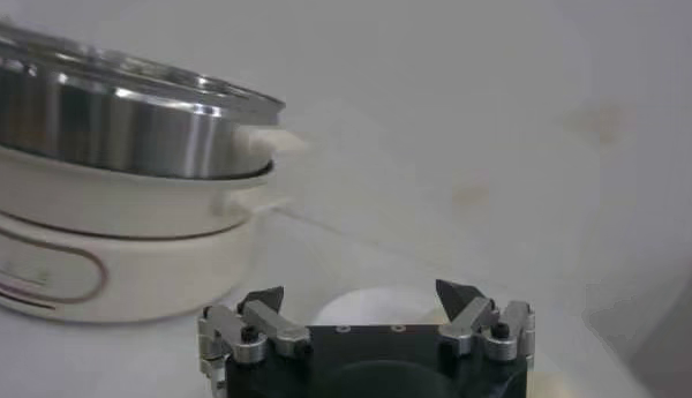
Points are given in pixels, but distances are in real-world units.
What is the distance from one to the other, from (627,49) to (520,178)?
0.777ft

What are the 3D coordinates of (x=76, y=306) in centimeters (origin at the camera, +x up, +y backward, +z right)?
(-8.2, -28.6, -20.6)

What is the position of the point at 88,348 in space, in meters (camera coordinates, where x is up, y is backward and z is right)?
(-0.117, -0.292, -0.202)

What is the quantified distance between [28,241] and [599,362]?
2.429ft

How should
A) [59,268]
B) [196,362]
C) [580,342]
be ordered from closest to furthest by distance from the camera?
[59,268], [196,362], [580,342]

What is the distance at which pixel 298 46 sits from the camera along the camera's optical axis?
66.9 cm

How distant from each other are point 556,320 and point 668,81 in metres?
0.406

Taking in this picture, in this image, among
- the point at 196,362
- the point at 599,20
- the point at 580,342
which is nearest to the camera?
the point at 196,362

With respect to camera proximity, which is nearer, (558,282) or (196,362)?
(196,362)

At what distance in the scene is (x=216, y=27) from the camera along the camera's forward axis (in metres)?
0.689

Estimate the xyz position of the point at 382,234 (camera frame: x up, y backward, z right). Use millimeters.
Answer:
(-64, -679, 65)

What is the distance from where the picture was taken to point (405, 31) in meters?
0.618

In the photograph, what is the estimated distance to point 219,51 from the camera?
2.284ft

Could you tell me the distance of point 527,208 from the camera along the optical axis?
62.4 cm

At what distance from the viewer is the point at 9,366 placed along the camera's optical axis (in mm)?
256

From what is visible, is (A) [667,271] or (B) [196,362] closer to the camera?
(B) [196,362]

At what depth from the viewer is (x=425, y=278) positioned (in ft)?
2.216

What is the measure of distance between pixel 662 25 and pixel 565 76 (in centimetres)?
13.8

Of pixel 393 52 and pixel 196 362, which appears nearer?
pixel 196 362

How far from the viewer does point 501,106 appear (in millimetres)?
607

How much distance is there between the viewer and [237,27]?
2.238 feet

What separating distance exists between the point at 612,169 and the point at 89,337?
0.706m

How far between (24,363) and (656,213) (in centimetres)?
78.8
